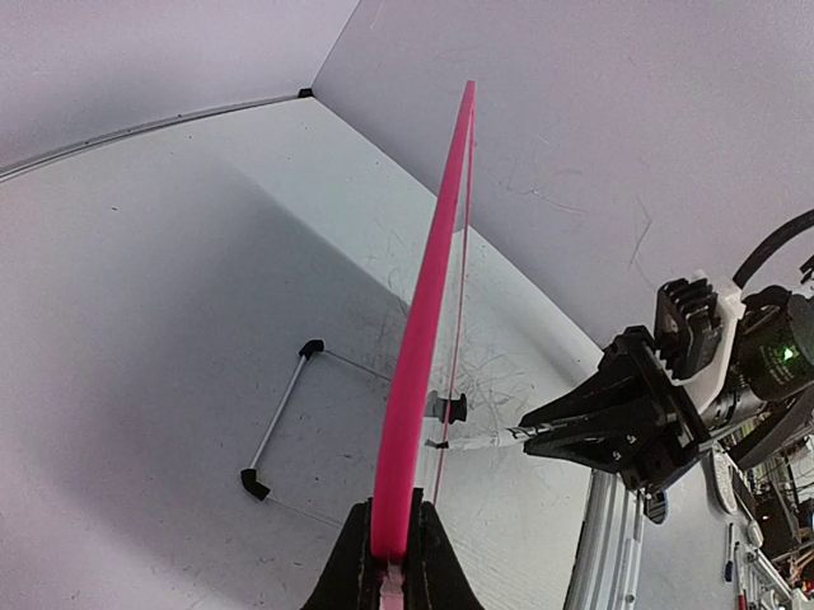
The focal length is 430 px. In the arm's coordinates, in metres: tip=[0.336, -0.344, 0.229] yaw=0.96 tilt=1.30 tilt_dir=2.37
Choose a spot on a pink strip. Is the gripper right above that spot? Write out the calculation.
Pink strip: at (411, 380)
Spot straight below the gripper: (227, 589)
Gap right in the picture ≈ -0.019 m (as if seen from straight overhead; perspective puts the point's pixel right of the landing spot)
Gap up in the picture ≈ 0.010 m
Picture right, in the arm's axes = (cos(yaw), sin(yaw)) = (cos(0.96), sin(0.96)) = (0.574, 0.819)
Picture up, in the arm's axes = (-sin(yaw), cos(yaw)) = (-0.819, 0.574)
Move = gap right × picture right + gap up × picture up = -0.019 × (0.574, 0.819) + 0.010 × (-0.819, 0.574) = (-0.019, -0.010) m
Goal = tip + move = (0.336, -0.344) + (-0.019, -0.010) = (0.317, -0.354) m
Distance to move = √((-0.019)² + (-0.010)²) = 0.021 m
Lined up (within 0.02 m)? 0.021 ≥ 0.02, so no
